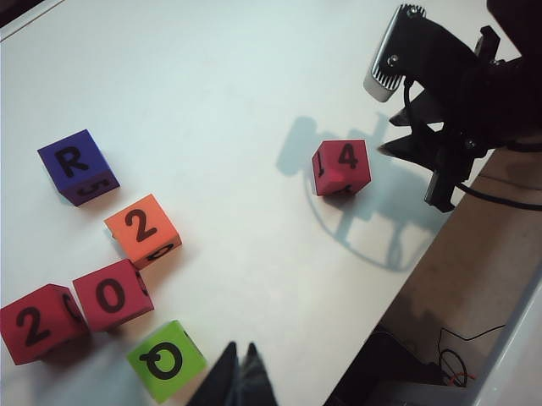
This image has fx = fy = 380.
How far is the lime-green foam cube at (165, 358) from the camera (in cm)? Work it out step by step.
True span ≈ 5.3 cm
Endpoints: (149, 336), (184, 385)
Span in the image = √((184 - 149)² + (385 - 336)²) = 60 px
Depth = focal length · true span / span in the image = 380 · 5.3 / 60 = 33.6 cm
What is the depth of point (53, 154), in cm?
37.9
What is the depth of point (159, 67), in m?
0.482
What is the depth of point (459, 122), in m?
0.299
